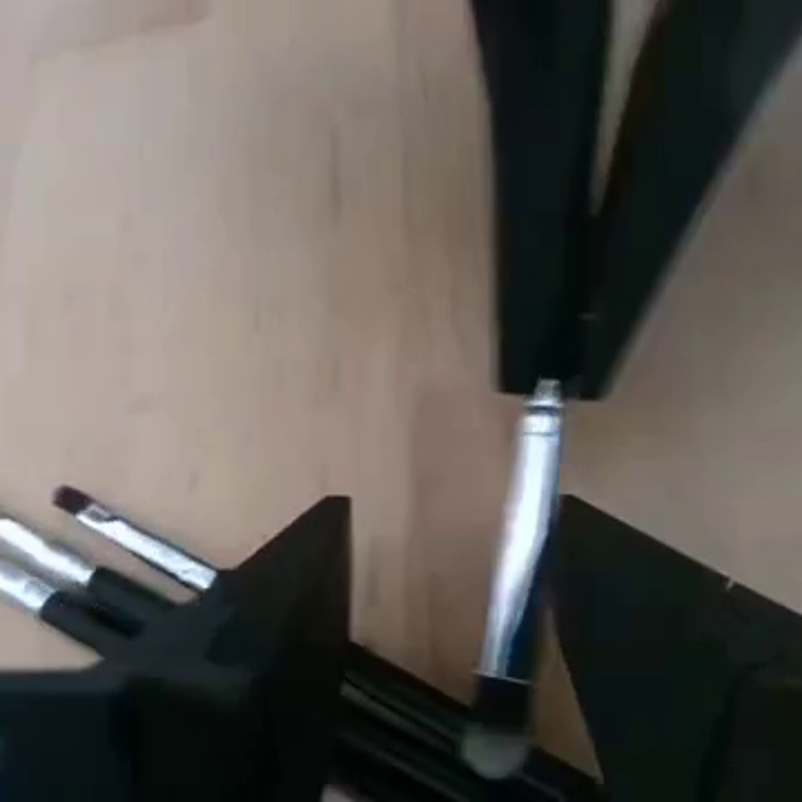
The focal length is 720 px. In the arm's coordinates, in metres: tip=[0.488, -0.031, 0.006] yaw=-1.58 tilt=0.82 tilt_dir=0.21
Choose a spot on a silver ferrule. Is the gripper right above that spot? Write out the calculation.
Silver ferrule: at (544, 406)
Going straight down, the gripper lands at: (460, 546)
Gap right in the picture ≈ 0.016 m
Gap up in the picture ≈ 0.013 m
Picture right, in the arm's axes = (cos(yaw), sin(yaw)) = (cos(-1.58), sin(-1.58)) = (-0.009, -1.000)
Picture up, in the arm's axes = (-sin(yaw), cos(yaw)) = (1.000, -0.009)
Move = gap right × picture right + gap up × picture up = 0.016 × (-0.009, -1.000) + 0.013 × (1.000, -0.009) = (0.013, -0.016) m
Target = tip + move = (0.488, -0.031) + (0.013, -0.016) = (0.501, -0.047) m
Length of the move = √(0.013² + (-0.016)²) = 0.021 m
Lined up (within 0.02 m)? 0.021 ≥ 0.02, so no
